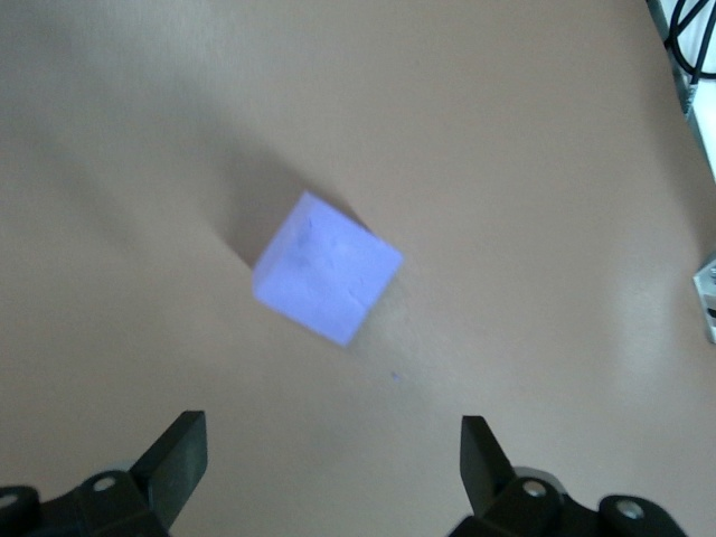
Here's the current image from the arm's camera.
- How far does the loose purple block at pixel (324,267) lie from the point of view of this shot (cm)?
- Looking through the camera, the loose purple block at pixel (324,267) is about 23 cm away.
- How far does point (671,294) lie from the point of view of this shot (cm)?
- Looking through the camera, point (671,294) is about 37 cm away.
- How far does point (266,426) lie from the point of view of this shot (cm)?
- Looking through the camera, point (266,426) is about 31 cm away.
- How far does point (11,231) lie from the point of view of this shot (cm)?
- Looking through the camera, point (11,231) is about 24 cm away.
